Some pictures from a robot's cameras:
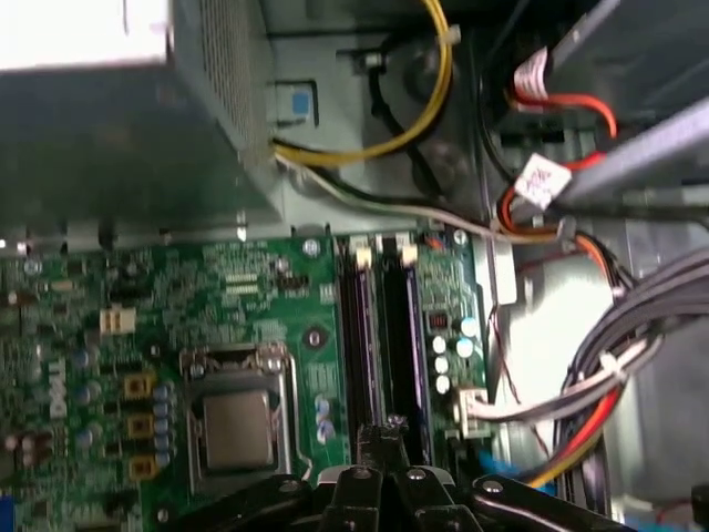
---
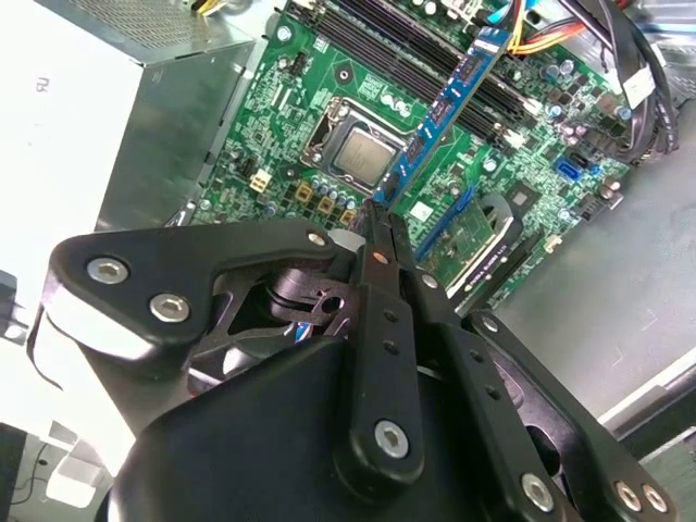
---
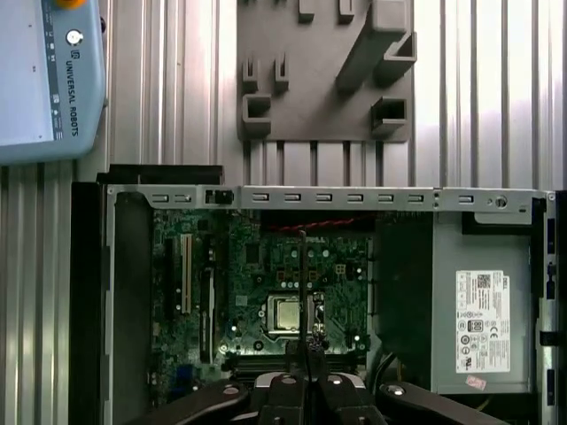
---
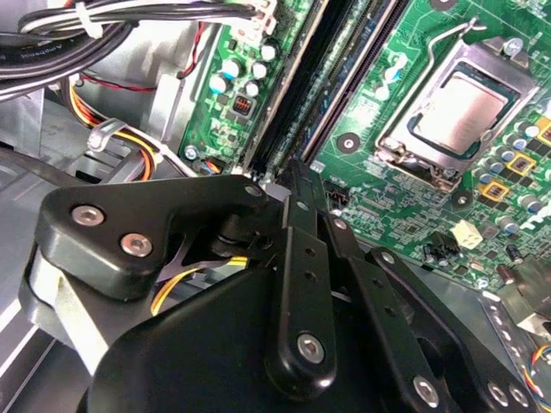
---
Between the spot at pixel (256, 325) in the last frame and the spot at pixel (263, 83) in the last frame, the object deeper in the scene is the spot at pixel (263, 83) in the last frame.
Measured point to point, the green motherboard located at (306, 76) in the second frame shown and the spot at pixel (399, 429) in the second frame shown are 25.1 cm apart.
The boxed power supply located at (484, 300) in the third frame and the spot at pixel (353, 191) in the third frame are 13.4 cm apart.
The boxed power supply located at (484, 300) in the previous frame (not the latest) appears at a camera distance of 26.5 cm.
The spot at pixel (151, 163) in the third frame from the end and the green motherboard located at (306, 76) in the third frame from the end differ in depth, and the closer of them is the spot at pixel (151, 163) in the third frame from the end.
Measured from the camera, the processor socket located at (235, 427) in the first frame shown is 20.0 cm away.
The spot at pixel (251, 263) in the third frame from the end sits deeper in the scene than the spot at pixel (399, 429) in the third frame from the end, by 2.8 cm.
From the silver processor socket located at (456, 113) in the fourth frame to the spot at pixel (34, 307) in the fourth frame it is 17.9 cm.
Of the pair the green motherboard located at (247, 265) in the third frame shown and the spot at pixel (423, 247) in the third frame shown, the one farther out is the green motherboard located at (247, 265) in the third frame shown.
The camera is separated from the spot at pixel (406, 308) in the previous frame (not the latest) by 31.5 cm.
